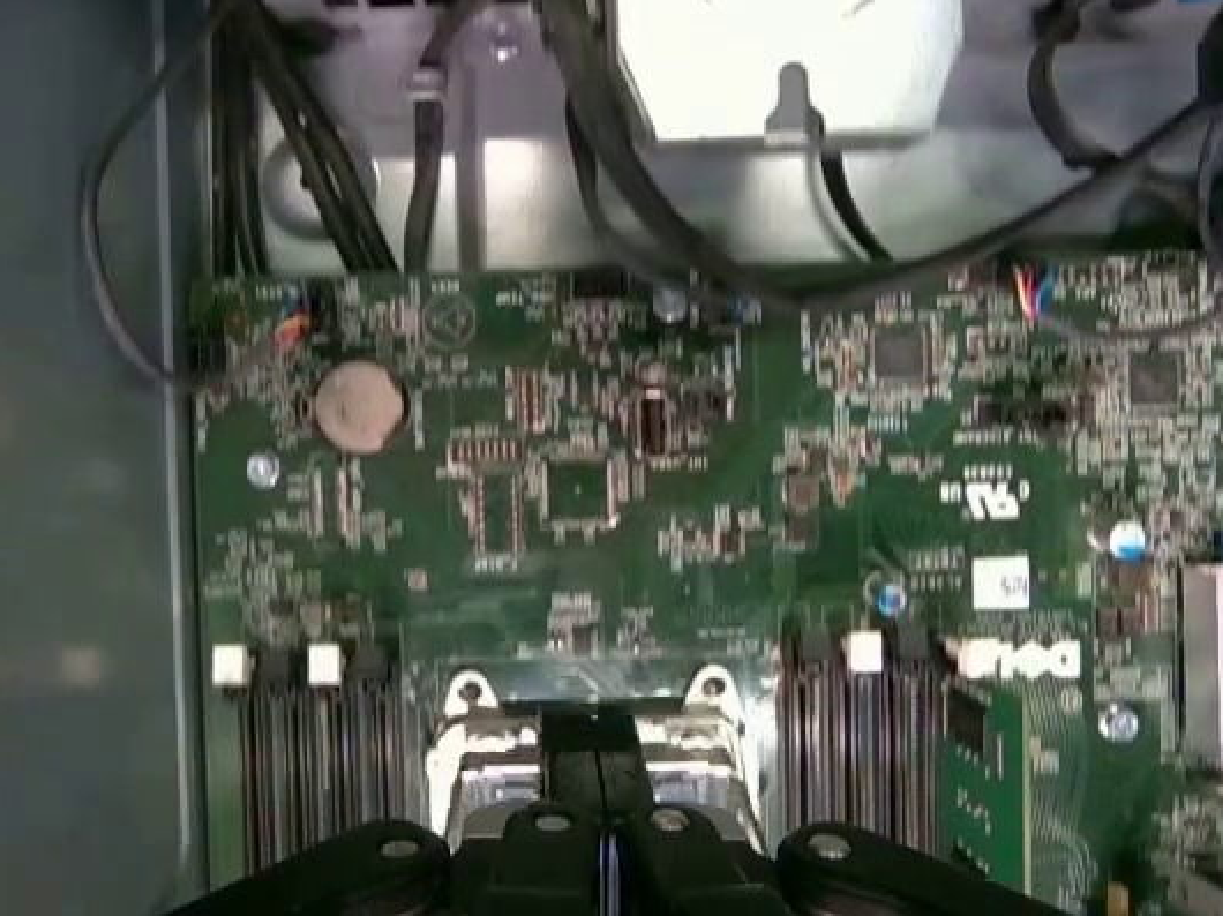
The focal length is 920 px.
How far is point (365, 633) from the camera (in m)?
0.21
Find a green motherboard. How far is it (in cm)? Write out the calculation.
Location: (580, 485)
Edges: (201, 591), (1180, 591)
Apparent size = 1180 - 201 = 979 px
Physical size ~ 22.5 cm
Depth = focal length * physical size / apparent size = 920 * 22.5 / 979 = 21.1 cm
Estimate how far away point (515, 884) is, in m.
0.09
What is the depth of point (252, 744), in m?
0.21
